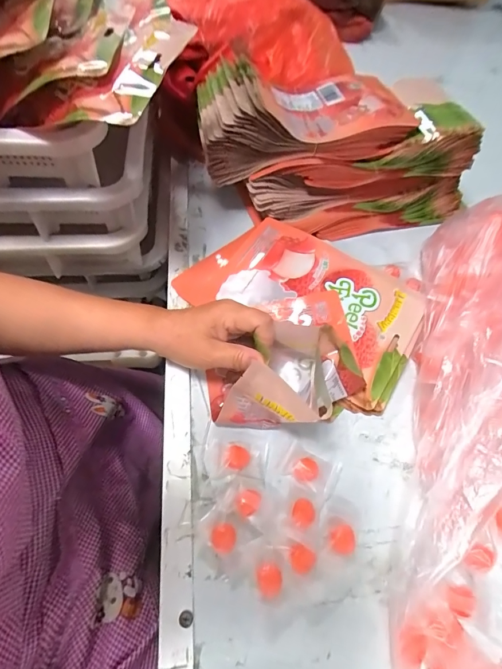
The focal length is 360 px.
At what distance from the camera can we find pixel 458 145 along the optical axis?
443 mm

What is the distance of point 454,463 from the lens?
0.943 ft

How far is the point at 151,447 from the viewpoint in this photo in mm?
499

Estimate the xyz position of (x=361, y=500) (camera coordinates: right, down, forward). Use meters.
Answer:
(0.099, 0.148, 0.320)

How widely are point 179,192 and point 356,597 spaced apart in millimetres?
502

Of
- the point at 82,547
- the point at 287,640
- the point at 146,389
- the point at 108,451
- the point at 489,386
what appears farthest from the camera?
the point at 146,389

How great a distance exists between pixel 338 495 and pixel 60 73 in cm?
42.8

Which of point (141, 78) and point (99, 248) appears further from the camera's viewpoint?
point (99, 248)

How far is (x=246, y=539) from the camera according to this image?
0.290m

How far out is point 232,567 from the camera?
0.286m

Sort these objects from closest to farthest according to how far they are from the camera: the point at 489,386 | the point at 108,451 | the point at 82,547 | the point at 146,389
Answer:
the point at 489,386 → the point at 82,547 → the point at 108,451 → the point at 146,389

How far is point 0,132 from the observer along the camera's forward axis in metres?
0.313

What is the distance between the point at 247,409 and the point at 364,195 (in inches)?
13.38

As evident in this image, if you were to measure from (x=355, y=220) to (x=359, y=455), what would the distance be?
31.3 cm

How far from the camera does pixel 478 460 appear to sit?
0.890 ft

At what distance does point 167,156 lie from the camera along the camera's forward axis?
0.566 m

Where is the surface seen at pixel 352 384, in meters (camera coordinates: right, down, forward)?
(0.098, 0.048, 0.349)

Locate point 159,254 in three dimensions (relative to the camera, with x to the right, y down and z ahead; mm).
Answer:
(-129, -112, 506)

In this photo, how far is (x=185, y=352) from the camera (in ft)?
1.092

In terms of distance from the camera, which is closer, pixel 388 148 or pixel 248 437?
pixel 248 437

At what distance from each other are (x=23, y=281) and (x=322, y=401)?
0.301 meters

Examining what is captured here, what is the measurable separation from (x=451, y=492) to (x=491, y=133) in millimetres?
573
